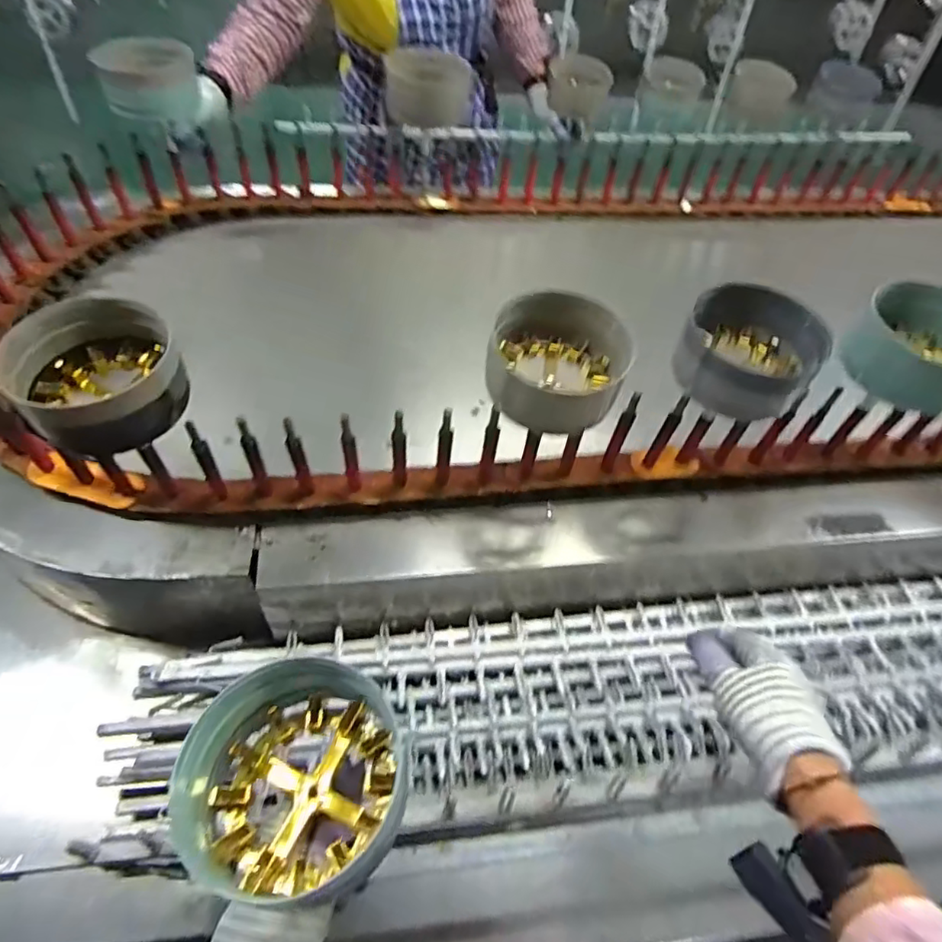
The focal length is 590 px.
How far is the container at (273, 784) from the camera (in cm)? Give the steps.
Edges: (292, 657), (291, 910)
Actual size ≈ 16.9 cm
Size in the image = √((292 - 291)² + (910 - 657)²) = 253 px
Distance from the camera = focal length × actual size / size in the image = 590 × 16.9 / 253 = 39.4 cm
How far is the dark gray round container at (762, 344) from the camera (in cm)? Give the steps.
Edges: (685, 321), (809, 386)
Actual size ≈ 15.3 cm
Size in the image = √((809 - 685)² + (386 - 321)²) = 140 px
Distance from the camera = focal length × actual size / size in the image = 590 × 15.3 / 140 = 64.5 cm
